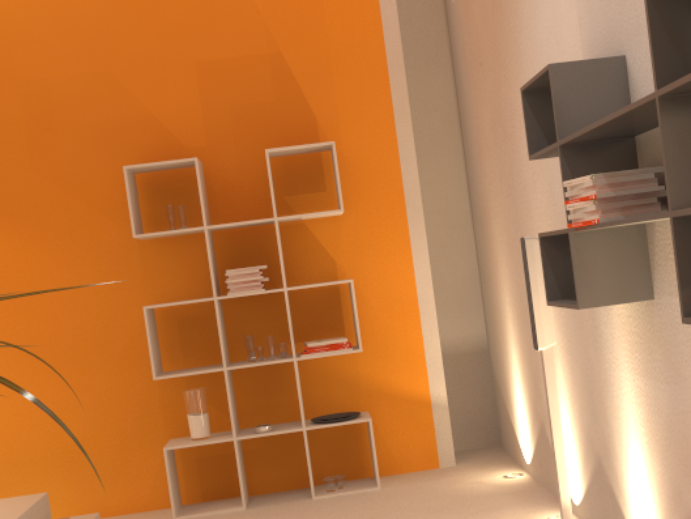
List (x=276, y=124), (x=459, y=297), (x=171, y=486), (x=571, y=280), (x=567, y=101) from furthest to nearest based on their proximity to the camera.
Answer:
1. (x=459, y=297)
2. (x=276, y=124)
3. (x=171, y=486)
4. (x=571, y=280)
5. (x=567, y=101)

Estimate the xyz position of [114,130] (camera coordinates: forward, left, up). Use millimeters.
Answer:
(6948, 1348, 753)

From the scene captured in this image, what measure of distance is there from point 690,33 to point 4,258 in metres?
5.11

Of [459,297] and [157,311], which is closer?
[157,311]

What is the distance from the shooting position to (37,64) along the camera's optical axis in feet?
22.8

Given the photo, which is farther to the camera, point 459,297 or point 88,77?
point 459,297

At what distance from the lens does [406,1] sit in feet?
24.7

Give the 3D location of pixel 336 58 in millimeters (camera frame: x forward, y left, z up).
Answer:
(7000, 50, 1196)

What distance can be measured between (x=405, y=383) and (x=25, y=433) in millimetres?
2258

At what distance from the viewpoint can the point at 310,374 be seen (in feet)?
22.9

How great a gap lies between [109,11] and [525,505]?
3727mm

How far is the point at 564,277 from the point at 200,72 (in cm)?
346

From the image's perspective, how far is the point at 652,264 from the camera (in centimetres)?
367

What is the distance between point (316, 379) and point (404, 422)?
1.94 ft

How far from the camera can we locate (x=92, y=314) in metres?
6.93

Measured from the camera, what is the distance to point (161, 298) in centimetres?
695

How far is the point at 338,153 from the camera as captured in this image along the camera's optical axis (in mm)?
6995

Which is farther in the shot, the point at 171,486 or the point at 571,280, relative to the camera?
the point at 171,486

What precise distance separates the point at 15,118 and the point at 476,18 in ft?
8.97

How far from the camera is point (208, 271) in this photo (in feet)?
22.8

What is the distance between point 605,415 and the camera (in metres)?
4.52

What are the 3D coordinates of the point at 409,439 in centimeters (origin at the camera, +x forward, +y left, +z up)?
(699, -39, -110)

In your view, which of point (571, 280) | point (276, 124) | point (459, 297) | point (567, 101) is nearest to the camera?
point (567, 101)
